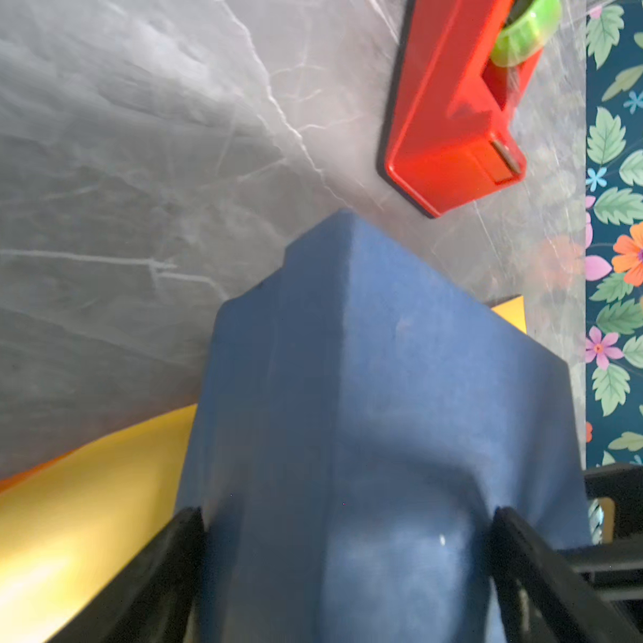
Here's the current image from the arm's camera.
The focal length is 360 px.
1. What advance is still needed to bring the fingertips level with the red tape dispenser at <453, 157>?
It's 15 cm.
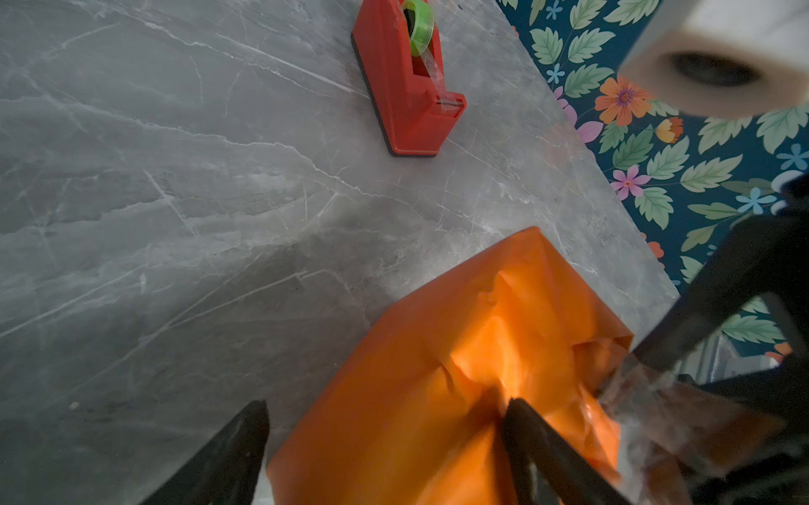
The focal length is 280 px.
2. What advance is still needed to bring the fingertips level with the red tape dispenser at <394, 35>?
It's 23 cm.
